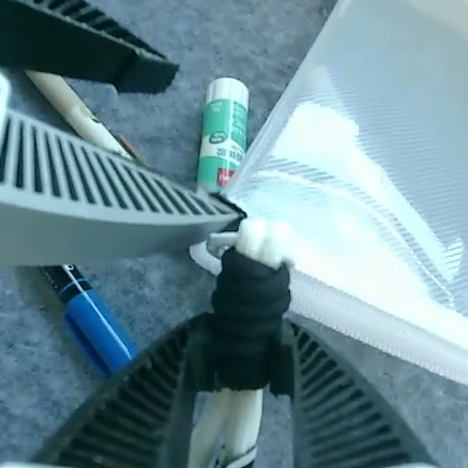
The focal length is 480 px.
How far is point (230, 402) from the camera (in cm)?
12.0
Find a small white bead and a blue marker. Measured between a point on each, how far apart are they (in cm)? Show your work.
Small white bead: at (258, 240), depth ≈ 10.7 cm
Blue marker: at (90, 325), depth ≈ 16.9 cm
Gap across the image ≈ 6.7 cm
Depth gap = 16.9 - 10.7 = 6.2 cm
Total distance = √(gap across the image² + depth gap²) = √(6.7² + 6.2²) = 9.1 cm
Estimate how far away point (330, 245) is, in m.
0.195
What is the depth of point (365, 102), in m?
0.239
